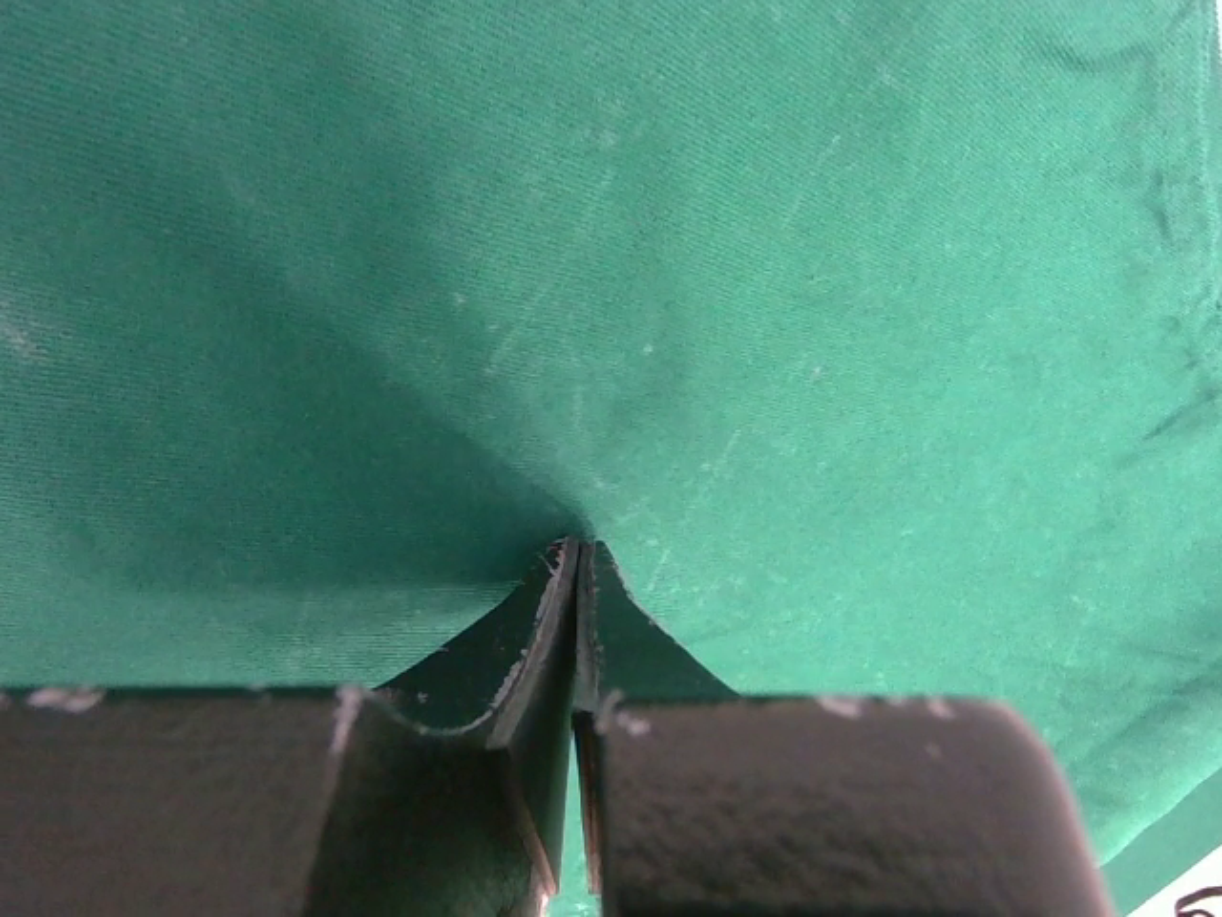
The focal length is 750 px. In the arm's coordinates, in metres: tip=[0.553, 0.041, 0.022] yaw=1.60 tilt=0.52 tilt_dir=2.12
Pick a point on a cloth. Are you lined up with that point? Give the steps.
Cloth: pixel (816, 304)
Where the gripper would land: (573, 541)
Error right in the image ≈ 0.051 m
Error up in the image ≈ 0.043 m
Image right, in the arm's axes = (cos(yaw), sin(yaw)) = (cos(1.60), sin(1.60)) = (-0.029, 1.000)
Image up, in the arm's axes = (-sin(yaw), cos(yaw)) = (-1.000, -0.029)
Move = error right × image right + error up × image up = 0.051 × (-0.029, 1.000) + 0.043 × (-1.000, -0.029) = (-0.044, 0.050) m
New position = tip + move = (0.553, 0.041) + (-0.044, 0.050) = (0.509, 0.091) m
Length of the move = √((-0.044)² + 0.050²) = 0.067 m
Lined up (within 0.02 m)? 0.067 ≥ 0.02, so no
